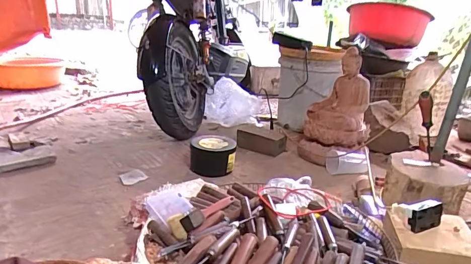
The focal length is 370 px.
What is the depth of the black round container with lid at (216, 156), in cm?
120.8
